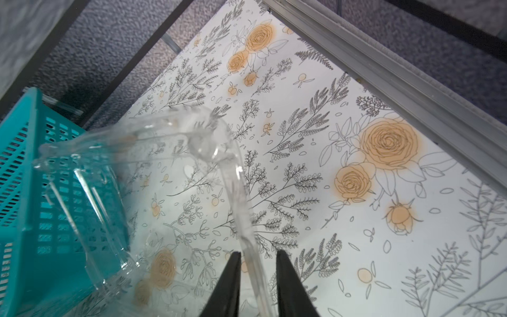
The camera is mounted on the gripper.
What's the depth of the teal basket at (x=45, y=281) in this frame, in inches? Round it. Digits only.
6

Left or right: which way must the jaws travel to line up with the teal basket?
left

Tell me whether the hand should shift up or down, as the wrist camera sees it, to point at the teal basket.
down

